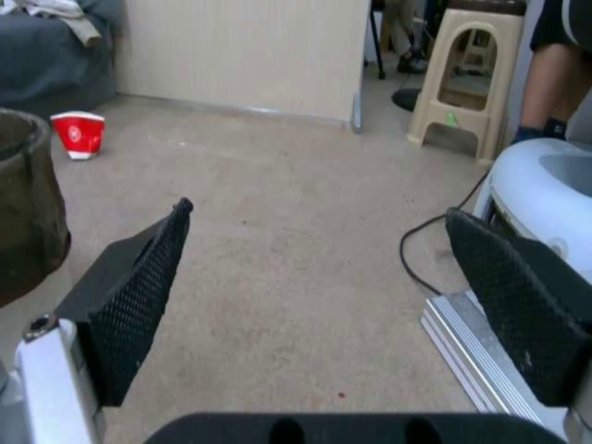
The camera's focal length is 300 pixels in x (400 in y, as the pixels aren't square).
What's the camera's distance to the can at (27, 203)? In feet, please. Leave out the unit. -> 1.3
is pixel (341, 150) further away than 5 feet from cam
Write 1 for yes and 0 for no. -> 0
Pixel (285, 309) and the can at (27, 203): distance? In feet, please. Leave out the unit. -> 1.3
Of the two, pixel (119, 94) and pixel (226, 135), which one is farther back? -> pixel (119, 94)
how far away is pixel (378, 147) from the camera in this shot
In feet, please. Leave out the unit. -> 4.2
